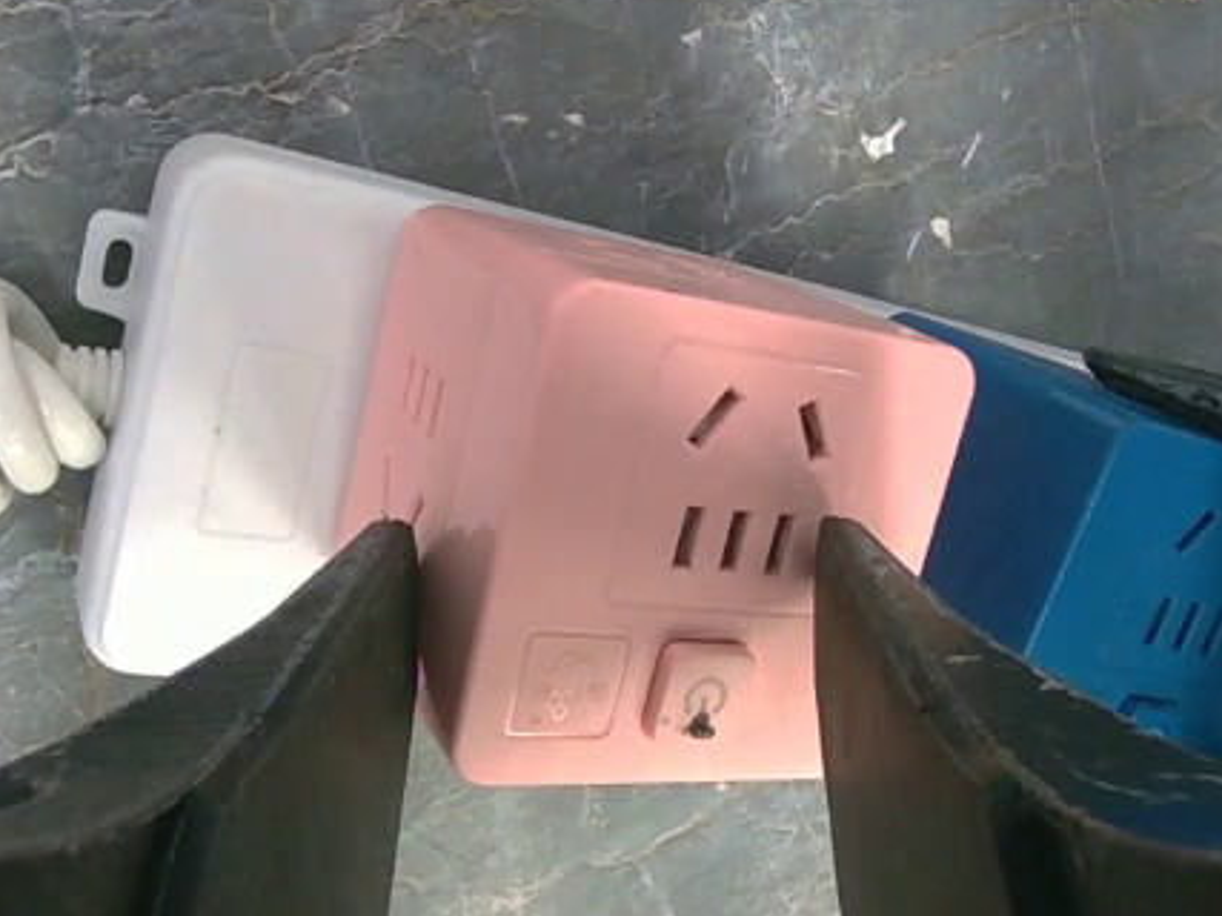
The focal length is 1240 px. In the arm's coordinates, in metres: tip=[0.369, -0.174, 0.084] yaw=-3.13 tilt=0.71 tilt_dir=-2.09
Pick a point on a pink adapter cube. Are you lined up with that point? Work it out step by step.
Pink adapter cube: at (639, 407)
Spot straight below the gripper: (612, 550)
Gap right in the picture ≈ -0.001 m
Gap up in the picture ≈ 0.020 m
Picture right, in the arm's axes = (cos(yaw), sin(yaw)) = (cos(-3.13), sin(-3.13)) = (-1.000, -0.012)
Picture up, in the arm's axes = (-sin(yaw), cos(yaw)) = (0.012, -1.000)
Move = gap right × picture right + gap up × picture up = -0.001 × (-1.000, -0.012) + 0.020 × (0.012, -1.000) = (0.001, -0.020) m
Target = tip + move = (0.369, -0.174) + (0.001, -0.020) = (0.370, -0.194) m
Distance to move = √(0.001² + (-0.020)²) = 0.02002 m
Lined up (within 0.02 m)? 0.02002 ≥ 0.02, so no
